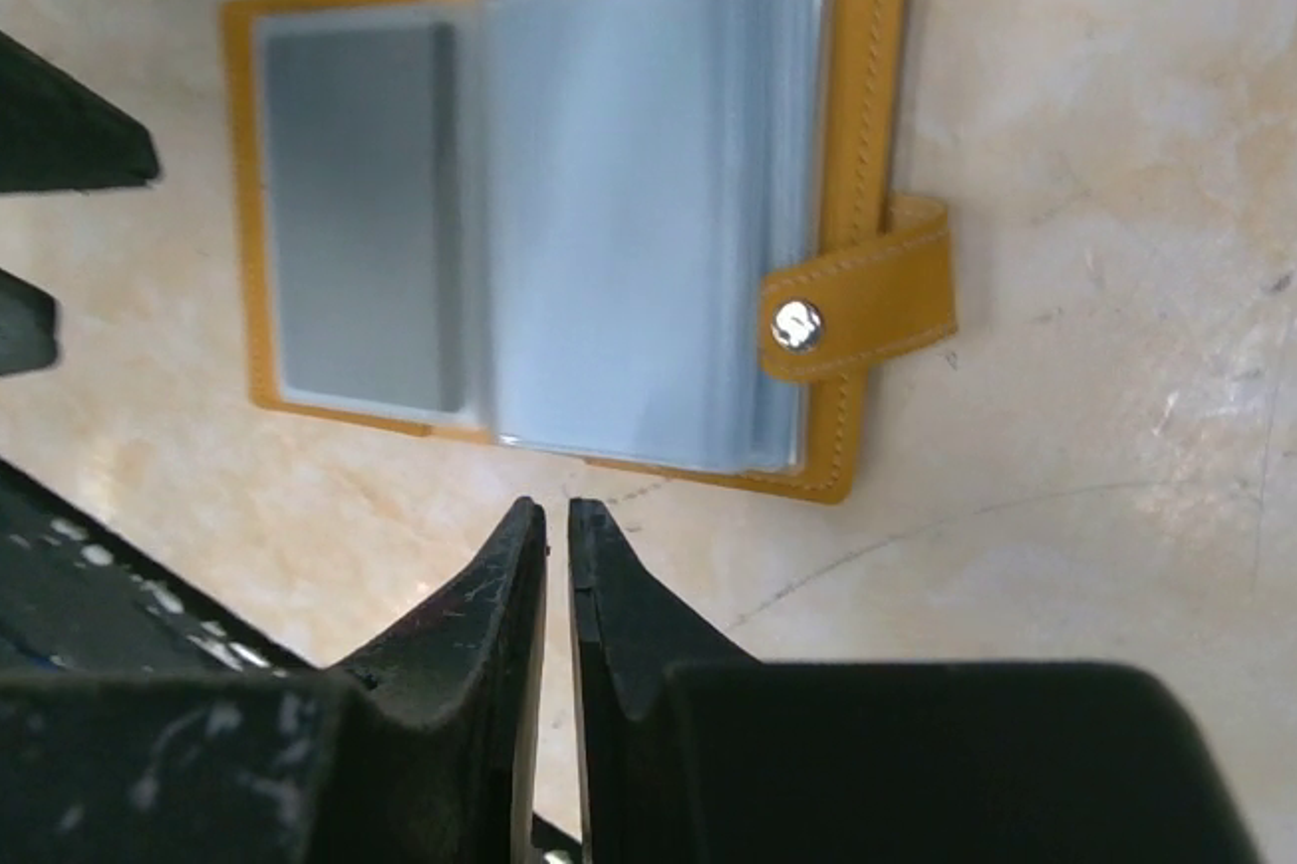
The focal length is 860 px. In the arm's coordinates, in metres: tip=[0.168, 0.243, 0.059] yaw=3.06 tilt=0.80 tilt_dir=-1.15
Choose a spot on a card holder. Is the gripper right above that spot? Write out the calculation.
Card holder: pixel (404, 287)
Spot straight below the gripper: (633, 464)
Gap right in the picture: about -0.059 m
Gap up in the picture: about 0.034 m
Picture right, in the arm's axes = (cos(yaw), sin(yaw)) = (cos(3.06), sin(3.06)) = (-0.997, 0.082)
Picture up, in the arm's axes = (-sin(yaw), cos(yaw)) = (-0.082, -0.997)
Move = gap right * picture right + gap up * picture up = -0.059 * (-0.997, 0.082) + 0.034 * (-0.082, -0.997) = (0.056, -0.039) m
Target = tip + move = (0.168, 0.243) + (0.056, -0.039) = (0.224, 0.204) m
Distance to move = sqrt(0.056^2 + (-0.039)^2) = 0.068 m
Lined up (within 0.02 m)? 0.068 >= 0.02, so no
